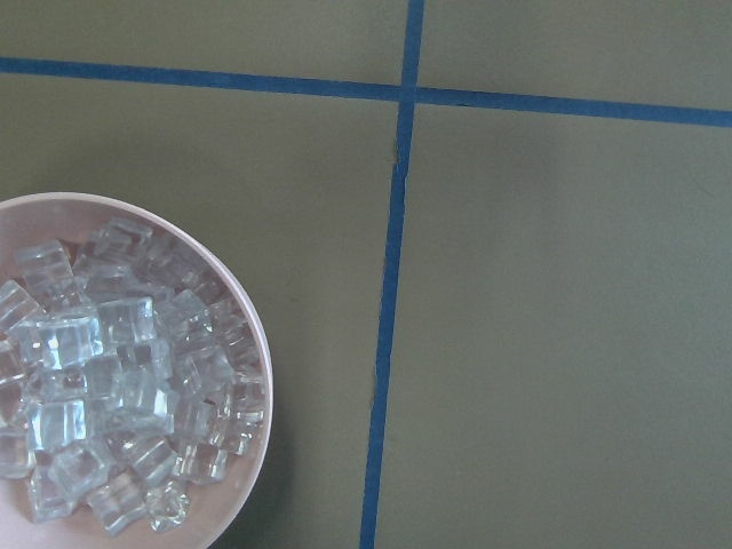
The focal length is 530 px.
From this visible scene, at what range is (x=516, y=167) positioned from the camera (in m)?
0.341

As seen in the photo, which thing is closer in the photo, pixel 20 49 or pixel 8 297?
pixel 8 297

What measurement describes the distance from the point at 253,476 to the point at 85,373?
0.117 meters

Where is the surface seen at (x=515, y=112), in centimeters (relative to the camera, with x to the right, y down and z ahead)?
(9.5, -10.3, 33.9)

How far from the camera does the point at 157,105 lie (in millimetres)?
348

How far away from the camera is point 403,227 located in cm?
34.6

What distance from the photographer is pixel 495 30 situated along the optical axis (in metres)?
0.337

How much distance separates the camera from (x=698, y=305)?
0.342 metres

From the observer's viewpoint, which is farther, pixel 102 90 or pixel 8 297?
pixel 102 90

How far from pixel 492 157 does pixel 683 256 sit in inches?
5.47

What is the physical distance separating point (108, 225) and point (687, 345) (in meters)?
0.363

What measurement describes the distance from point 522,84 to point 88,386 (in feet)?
1.042

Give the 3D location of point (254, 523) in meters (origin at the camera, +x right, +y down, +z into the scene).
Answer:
(-0.077, 0.171, 0.360)

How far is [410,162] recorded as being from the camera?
1.128 ft

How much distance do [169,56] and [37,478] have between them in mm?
271

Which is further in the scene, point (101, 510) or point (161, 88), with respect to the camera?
point (161, 88)

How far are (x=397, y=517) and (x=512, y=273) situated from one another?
0.593 ft

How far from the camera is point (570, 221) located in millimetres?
342

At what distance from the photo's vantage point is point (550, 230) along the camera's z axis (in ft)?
1.124

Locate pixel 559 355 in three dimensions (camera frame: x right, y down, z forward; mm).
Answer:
(126, 54, 347)

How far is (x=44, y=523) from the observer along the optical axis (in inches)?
11.95
